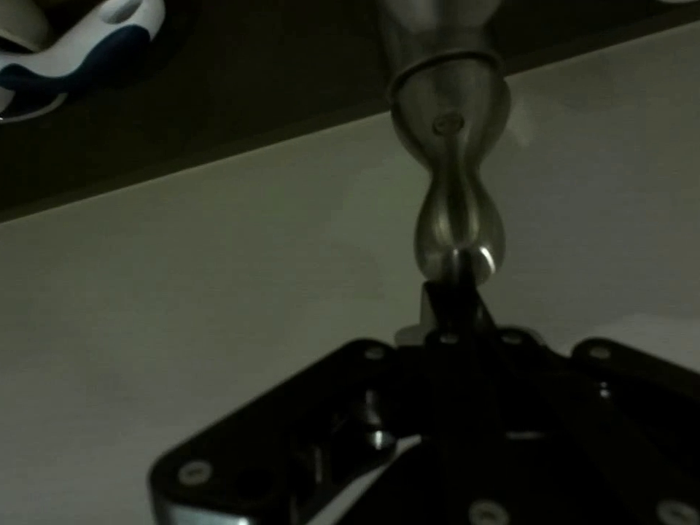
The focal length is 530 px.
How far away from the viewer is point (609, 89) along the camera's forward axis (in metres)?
0.30

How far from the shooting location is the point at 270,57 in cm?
34.9

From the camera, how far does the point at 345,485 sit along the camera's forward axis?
11.3cm

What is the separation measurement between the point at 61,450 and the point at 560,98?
0.42m

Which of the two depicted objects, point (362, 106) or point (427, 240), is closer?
point (427, 240)

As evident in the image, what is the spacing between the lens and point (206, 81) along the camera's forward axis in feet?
1.19

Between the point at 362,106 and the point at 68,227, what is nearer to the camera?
the point at 362,106

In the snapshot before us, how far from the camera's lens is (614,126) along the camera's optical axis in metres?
0.30

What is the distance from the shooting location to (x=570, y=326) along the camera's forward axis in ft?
1.00

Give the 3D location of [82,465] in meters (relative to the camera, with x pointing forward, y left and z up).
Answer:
(0.390, 0.193, -0.147)

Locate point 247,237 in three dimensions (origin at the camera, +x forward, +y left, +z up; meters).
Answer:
(0.366, 0.070, 0.017)

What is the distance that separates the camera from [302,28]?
341 millimetres

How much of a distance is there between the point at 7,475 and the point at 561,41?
1.596 feet

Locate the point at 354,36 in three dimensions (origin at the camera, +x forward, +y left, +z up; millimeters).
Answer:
(333, -3, 140)

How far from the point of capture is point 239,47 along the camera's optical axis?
1.160ft

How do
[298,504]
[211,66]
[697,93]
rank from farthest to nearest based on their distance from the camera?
[211,66] → [697,93] → [298,504]

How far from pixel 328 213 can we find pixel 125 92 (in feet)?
0.55

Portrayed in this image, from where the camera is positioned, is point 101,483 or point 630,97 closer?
point 630,97

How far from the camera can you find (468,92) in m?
0.20

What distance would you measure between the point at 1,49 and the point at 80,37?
48mm

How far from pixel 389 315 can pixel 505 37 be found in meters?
0.18

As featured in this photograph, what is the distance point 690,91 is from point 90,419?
1.448 ft

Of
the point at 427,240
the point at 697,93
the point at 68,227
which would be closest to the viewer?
the point at 427,240
